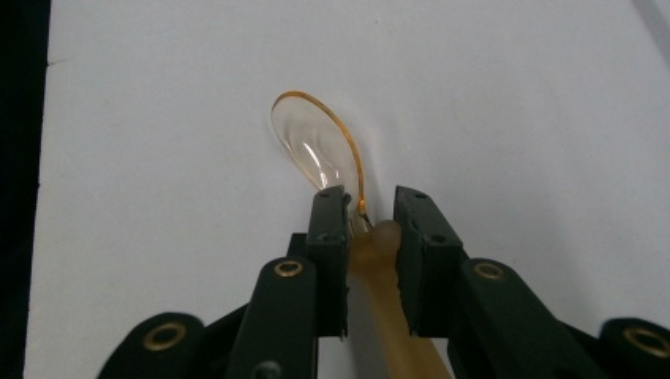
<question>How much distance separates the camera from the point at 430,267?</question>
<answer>70 mm</answer>
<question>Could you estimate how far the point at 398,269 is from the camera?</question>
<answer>85 mm</answer>
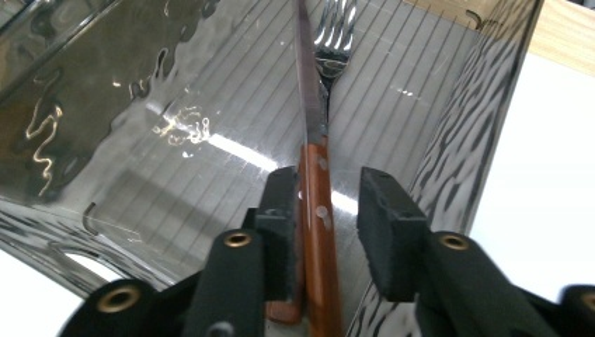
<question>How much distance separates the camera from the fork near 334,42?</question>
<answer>203 mm</answer>
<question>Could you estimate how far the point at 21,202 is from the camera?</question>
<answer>148 mm</answer>
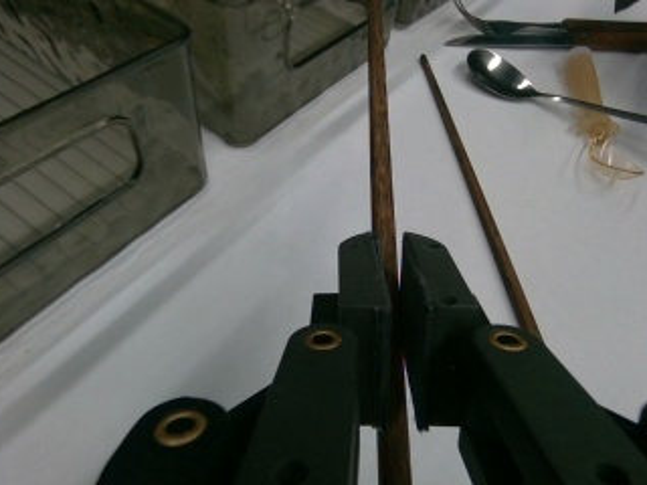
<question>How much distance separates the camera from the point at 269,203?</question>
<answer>215 mm</answer>
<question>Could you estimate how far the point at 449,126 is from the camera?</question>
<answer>259 mm</answer>
